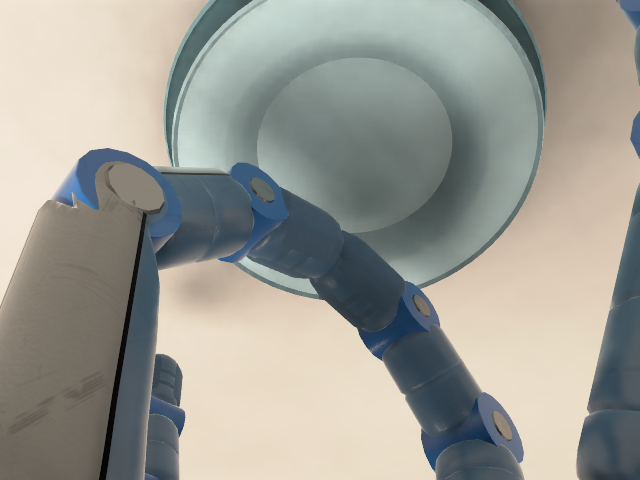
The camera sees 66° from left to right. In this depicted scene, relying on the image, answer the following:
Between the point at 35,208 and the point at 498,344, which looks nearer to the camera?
the point at 35,208

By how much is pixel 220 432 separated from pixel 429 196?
0.643ft

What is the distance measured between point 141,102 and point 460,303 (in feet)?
0.489

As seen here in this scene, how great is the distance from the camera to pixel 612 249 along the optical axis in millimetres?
194

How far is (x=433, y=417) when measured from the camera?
11.8 centimetres

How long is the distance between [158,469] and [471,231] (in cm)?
11.1

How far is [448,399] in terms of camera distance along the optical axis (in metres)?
0.117

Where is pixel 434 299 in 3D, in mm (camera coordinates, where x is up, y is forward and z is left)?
(-26, 211, -49)

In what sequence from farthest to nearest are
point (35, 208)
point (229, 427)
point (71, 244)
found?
point (229, 427) → point (35, 208) → point (71, 244)

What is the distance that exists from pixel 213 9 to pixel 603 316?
203 millimetres

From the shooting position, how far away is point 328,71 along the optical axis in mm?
127

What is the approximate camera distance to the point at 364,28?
11.3cm

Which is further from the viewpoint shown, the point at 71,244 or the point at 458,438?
the point at 458,438

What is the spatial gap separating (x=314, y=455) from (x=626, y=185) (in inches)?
8.64

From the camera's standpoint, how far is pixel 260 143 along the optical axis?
13.9 cm

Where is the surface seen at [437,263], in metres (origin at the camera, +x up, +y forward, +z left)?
(-0.008, 0.156, -0.038)

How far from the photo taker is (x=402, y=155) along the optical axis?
142mm

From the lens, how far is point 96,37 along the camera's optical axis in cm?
14.3

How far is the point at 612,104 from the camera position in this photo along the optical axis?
157 millimetres

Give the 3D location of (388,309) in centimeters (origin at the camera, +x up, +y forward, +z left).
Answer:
(-1.7, 12.3, -1.7)

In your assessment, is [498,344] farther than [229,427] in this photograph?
No

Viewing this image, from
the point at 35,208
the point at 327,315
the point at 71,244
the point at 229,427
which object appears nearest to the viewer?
the point at 71,244

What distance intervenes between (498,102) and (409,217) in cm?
4.5
